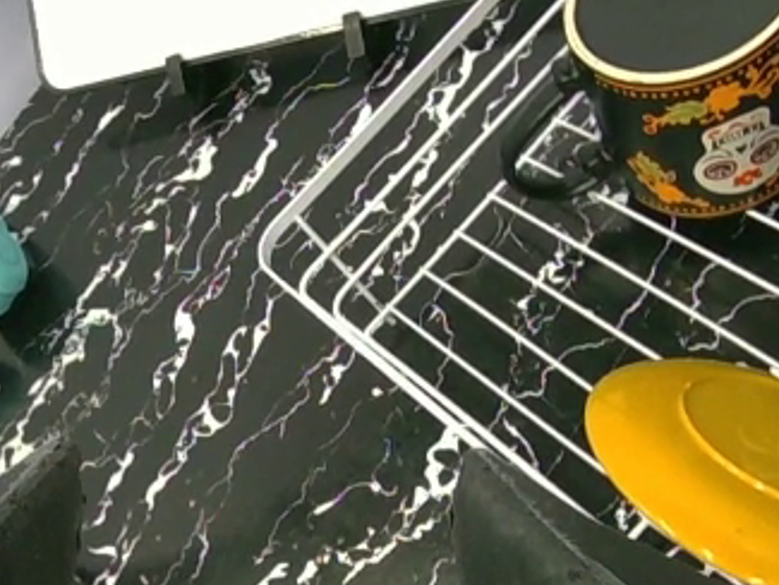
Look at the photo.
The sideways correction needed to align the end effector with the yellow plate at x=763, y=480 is 17.8 cm right.
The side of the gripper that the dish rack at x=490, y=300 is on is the right.
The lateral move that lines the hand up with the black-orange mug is 18.5 cm right.
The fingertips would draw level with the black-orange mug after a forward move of 27.8 cm.
